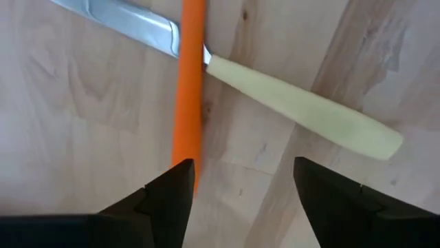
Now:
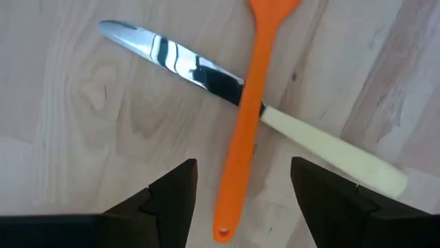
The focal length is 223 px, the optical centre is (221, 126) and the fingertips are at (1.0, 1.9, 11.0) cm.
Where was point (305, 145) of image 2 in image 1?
[267, 102]
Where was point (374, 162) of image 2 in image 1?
[360, 123]
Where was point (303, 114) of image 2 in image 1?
[261, 61]
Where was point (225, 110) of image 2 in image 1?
[170, 65]
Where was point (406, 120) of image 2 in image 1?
[407, 62]
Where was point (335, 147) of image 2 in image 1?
[307, 104]
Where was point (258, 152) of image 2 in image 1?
[214, 109]
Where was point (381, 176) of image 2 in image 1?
[369, 138]
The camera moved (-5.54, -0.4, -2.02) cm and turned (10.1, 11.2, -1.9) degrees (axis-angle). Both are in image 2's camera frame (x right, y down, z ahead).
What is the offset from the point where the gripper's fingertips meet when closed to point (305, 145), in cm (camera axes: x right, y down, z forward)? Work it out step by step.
Same point in image 1: (267, 102)
Lens distortion: small
Corrected for the turn = (267, 102) rotated by (-10.1, -11.2, 1.9) degrees = (223, 142)
Parallax in x = 223 - 305 = -82 px
Pixels from centre = 223 - 221 = 2 px
Depth = (focal length * move right - pixels from centre * move ahead) / parallax = (223 * (-5.54) - 2 * (-2.02)) / (-82) = (-1235.42 - (-4.04)) / (-82) = -1231.38 / (-82) = 15.0 cm
Right of the camera = (x - centre x) * depth / focal length = (305 - 221) * 15.0 / 223 = 5.7 cm
Down from the camera = (y - centre y) * depth / focal length = (145 - 126) * 15.0 / 223 = 1.3 cm
From the fingertips = (right, down, depth) - fingertips = (5.7, 1.3, 15.0) - (1.0, 1.9, 11.0) = (4.7, -0.6, 4.0) cm
Is that point where the fingertips would close? no
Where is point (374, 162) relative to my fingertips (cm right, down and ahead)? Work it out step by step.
Same point in image 1: (360, 123)
Lens distortion: small
Corrected for the turn = (360, 123) rotated by (-10.1, -11.2, 1.9) degrees = (306, 165)
Parallax in x = 306 - 374 = -68 px
Pixels from centre = 306 - 221 = 85 px
Depth = (focal length * move right - pixels from centre * move ahead) / parallax = (223 * (-5.54) - 85 * (-2.02)) / (-68) = (-1235.42 - (-171.7)) / (-68) = -1063.72 / (-68) = 15.6 cm
Right of the camera = (x - centre x) * depth / focal length = (374 - 221) * 15.6 / 223 = 10.7 cm
Down from the camera = (y - centre y) * depth / focal length = (162 - 126) * 15.6 / 223 = 2.5 cm
From the fingertips = (right, down, depth) - fingertips = (10.7, 2.5, 15.6) - (1.0, 1.9, 11.0) = (9.7, 0.6, 4.6) cm
Is that point where the fingertips would close? no
